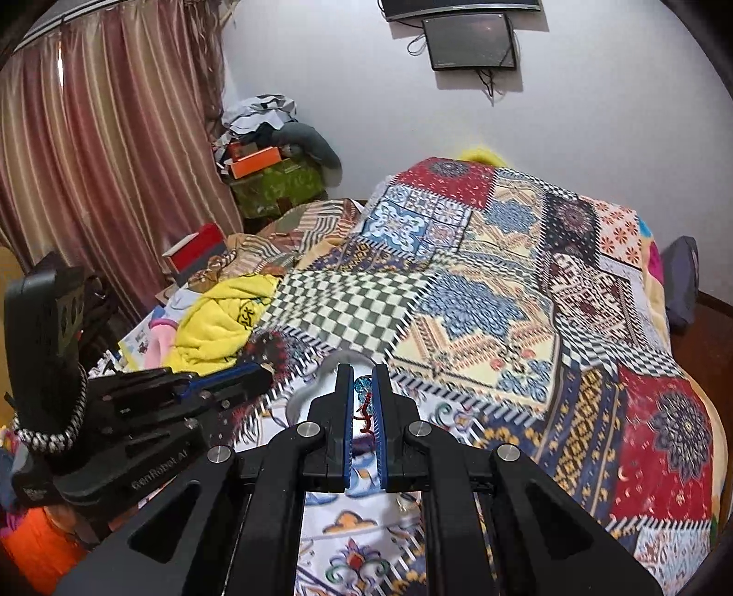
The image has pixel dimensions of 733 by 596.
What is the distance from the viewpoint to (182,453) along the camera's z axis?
3.61 inches

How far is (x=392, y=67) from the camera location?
1.099 metres

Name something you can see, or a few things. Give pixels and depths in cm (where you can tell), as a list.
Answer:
- blue bead (363, 384)
- box (303, 397): 25.4 cm
- red cord bracelet (364, 416)

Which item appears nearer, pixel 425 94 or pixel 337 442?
pixel 337 442

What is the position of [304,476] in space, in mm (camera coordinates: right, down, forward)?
(-16, 47, 63)

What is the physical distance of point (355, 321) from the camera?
0.340m

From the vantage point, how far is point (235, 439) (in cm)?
24.9

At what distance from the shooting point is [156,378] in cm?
14.4

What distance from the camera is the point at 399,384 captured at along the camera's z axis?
282mm

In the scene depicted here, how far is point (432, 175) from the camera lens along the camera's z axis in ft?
2.197

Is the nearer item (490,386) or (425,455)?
(425,455)

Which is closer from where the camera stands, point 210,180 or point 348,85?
point 348,85

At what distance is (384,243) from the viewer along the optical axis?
571 millimetres

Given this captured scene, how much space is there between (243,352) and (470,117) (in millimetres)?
1375

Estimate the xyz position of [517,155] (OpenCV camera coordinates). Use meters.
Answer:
(0.731, -0.686, 1.111)

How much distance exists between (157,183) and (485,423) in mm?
1942

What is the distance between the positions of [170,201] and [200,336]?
145.8 centimetres

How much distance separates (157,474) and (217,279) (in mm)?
861
